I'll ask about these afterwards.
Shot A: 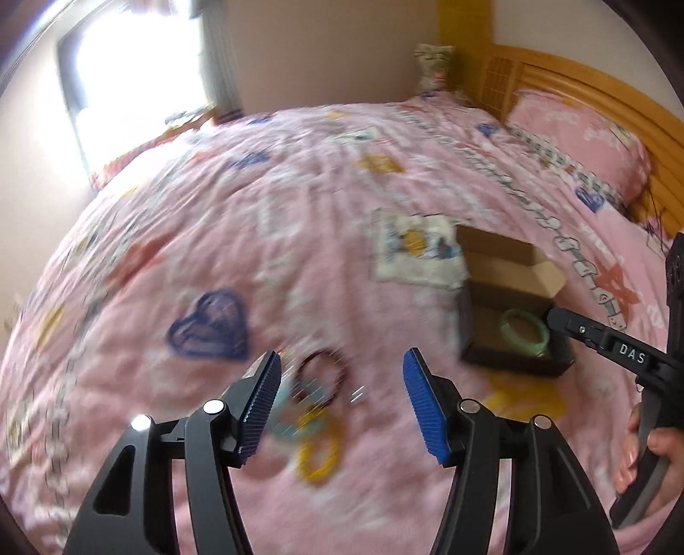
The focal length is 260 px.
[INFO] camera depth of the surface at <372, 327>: 299 millimetres
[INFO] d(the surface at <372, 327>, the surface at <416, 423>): 120 millimetres
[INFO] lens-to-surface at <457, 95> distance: 1135 millimetres
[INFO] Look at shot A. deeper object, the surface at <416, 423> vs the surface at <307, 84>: the surface at <307, 84>
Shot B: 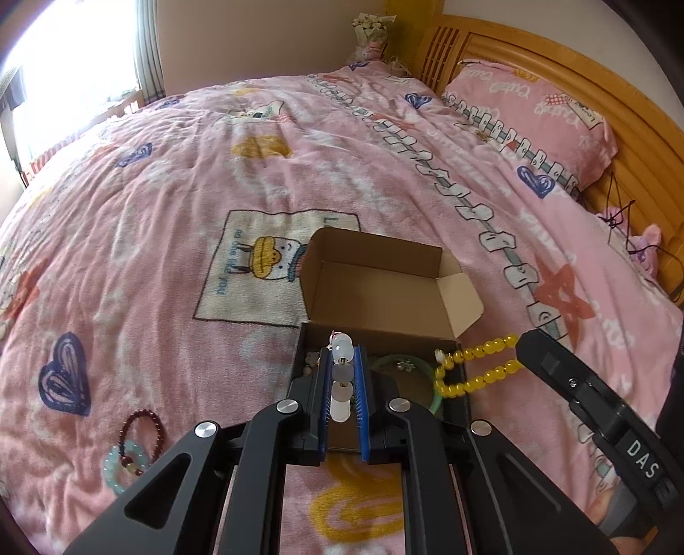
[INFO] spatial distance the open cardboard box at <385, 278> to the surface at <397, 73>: 1391 millimetres
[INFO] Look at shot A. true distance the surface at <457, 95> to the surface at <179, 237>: 1656 millimetres
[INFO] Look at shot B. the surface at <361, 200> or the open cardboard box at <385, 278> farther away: the surface at <361, 200>
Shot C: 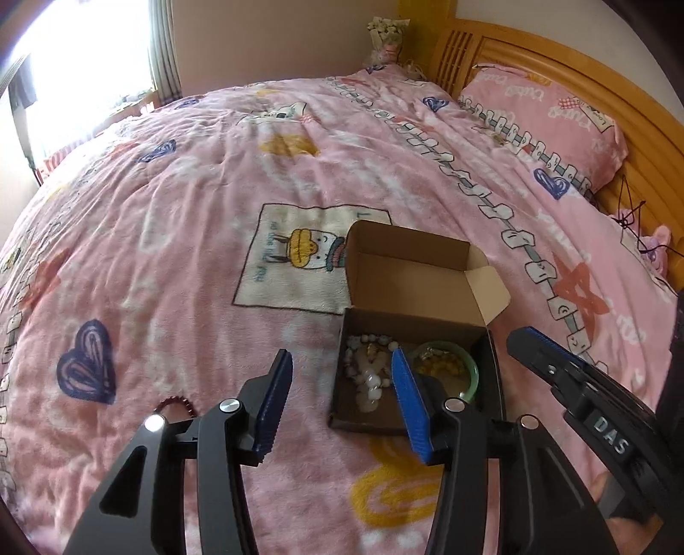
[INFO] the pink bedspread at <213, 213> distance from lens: 337 millimetres
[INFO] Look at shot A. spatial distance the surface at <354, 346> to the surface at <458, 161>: 593 millimetres
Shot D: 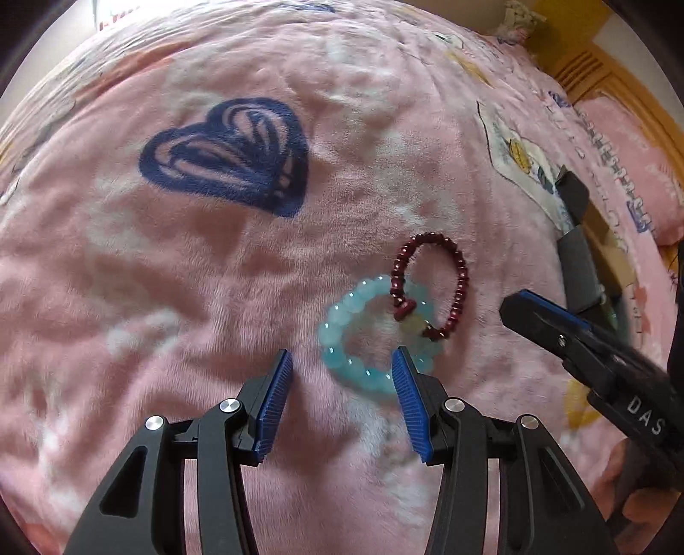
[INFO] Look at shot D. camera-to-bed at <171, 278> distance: 116 millimetres
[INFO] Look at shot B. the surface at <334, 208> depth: 356 millimetres
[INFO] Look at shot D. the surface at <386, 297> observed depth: 143 millimetres
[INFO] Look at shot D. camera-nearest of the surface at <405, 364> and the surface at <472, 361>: the surface at <405, 364>
